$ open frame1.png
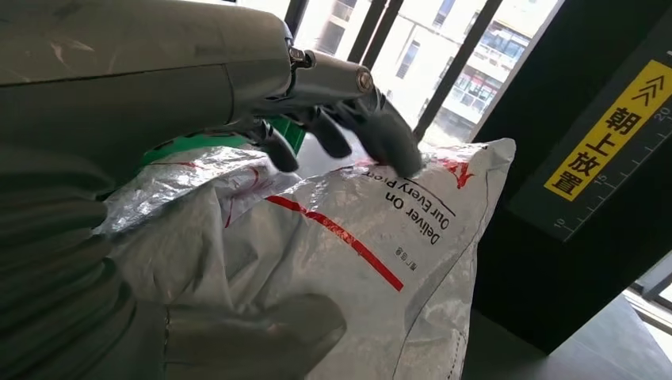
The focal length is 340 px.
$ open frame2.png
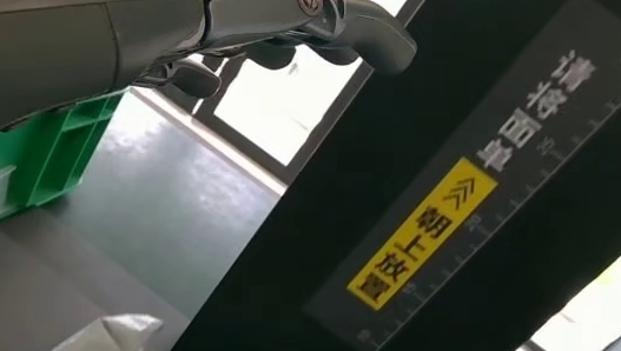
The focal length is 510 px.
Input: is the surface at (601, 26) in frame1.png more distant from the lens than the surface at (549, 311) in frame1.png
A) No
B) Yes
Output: A
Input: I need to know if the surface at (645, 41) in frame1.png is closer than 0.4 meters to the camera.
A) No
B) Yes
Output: B
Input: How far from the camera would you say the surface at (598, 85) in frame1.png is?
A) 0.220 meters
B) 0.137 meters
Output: A
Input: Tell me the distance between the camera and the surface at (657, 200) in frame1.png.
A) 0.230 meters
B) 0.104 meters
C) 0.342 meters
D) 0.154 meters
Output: A
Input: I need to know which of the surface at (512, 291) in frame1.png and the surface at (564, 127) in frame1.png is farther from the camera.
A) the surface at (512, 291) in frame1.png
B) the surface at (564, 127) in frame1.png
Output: A
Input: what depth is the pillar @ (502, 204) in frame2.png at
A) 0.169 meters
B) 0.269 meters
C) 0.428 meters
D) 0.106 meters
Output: B
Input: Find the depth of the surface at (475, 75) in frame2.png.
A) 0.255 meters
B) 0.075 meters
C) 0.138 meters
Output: A
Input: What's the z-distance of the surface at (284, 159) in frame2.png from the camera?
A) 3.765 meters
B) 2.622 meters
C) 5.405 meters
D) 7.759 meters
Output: B
